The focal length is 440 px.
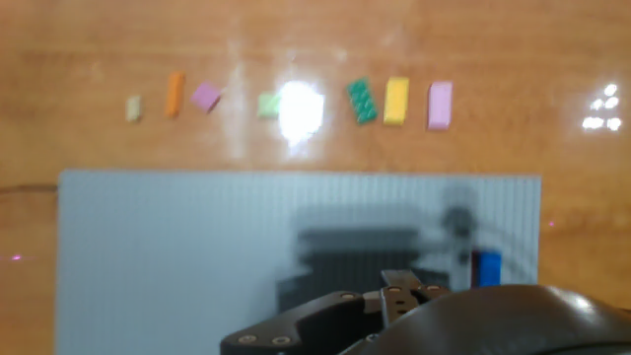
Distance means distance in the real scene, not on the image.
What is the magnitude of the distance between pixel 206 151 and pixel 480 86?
228 millimetres

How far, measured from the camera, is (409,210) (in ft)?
1.182

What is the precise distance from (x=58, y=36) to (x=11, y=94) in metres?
0.058

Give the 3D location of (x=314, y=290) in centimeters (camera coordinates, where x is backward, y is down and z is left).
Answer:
(-35.8, 8.9, 0.6)

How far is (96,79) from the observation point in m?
0.350

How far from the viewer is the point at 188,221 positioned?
35.3 cm

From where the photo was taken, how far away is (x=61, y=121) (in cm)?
35.0

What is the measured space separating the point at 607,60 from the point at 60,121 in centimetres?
44.4

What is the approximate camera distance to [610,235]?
370 millimetres

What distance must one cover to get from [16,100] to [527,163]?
410mm

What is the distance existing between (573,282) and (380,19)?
0.878 feet

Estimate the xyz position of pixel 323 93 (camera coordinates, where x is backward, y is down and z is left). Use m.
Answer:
(-0.358, -0.069, -0.002)

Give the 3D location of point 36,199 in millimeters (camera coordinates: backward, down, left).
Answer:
(-349, 16, 222)

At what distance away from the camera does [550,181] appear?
368 millimetres

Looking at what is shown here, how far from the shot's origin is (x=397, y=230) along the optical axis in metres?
0.360

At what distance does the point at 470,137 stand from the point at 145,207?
0.267m

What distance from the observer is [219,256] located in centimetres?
35.4

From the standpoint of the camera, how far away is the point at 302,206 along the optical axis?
357mm
